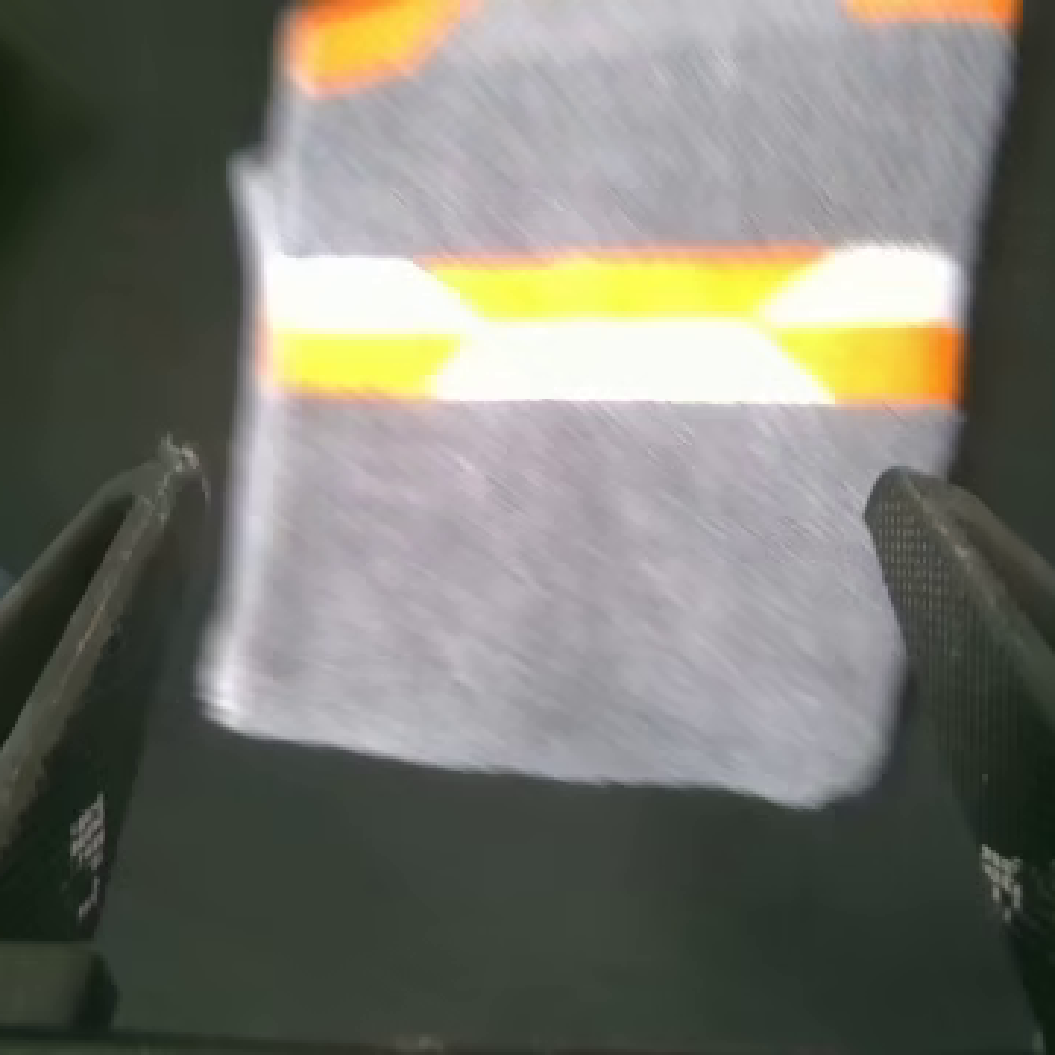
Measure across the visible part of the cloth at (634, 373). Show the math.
Physical size ≈ 17.1 cm
Edge pixels: (260, 332), (953, 409)
Size in the image = sqrt((953 - 260)^2 + (409 - 332)^2) = 697 px
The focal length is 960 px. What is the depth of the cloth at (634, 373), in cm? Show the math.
Depth = focal length * physical size / size in the image = 960 * 17.1 / 697 = 23.6 cm
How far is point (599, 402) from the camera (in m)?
0.231
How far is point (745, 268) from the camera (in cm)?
22.2
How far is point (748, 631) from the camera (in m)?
0.223
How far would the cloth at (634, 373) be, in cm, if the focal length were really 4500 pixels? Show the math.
Depth = focal length * physical size / size in the image = 4500 * 17.1 / 697 = 110.4 cm
